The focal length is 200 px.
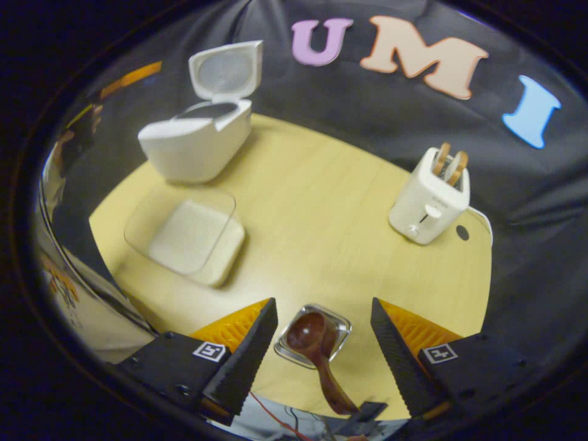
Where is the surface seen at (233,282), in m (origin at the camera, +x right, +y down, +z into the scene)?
(-0.117, 0.126, 0.336)

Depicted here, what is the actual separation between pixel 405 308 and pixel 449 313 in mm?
128

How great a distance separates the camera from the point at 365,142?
25.97 inches

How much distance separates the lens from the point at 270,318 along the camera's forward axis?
13.3 centimetres

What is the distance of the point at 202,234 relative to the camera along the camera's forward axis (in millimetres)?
361

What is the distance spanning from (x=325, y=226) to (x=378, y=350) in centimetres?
30.5

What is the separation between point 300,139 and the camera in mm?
626

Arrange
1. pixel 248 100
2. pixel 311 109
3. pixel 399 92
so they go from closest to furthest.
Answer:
pixel 399 92 < pixel 311 109 < pixel 248 100

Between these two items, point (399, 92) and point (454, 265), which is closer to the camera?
point (454, 265)

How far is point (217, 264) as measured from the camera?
12.77 inches

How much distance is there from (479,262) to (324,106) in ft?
2.679

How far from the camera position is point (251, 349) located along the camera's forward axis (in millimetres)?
87

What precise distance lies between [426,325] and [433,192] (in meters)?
0.283

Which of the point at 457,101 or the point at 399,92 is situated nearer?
the point at 457,101

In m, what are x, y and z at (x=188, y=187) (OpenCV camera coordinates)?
(-0.298, -0.104, 0.481)

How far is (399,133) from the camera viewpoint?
1.750ft

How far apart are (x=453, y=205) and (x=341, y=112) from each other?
572 millimetres

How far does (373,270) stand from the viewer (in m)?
0.355

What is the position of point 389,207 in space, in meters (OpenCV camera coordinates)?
(0.239, -0.038, 0.456)

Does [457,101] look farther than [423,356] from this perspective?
Yes

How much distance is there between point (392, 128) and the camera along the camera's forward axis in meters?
0.539

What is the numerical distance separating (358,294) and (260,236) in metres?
0.229

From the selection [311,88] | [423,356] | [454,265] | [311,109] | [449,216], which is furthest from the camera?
[311,109]
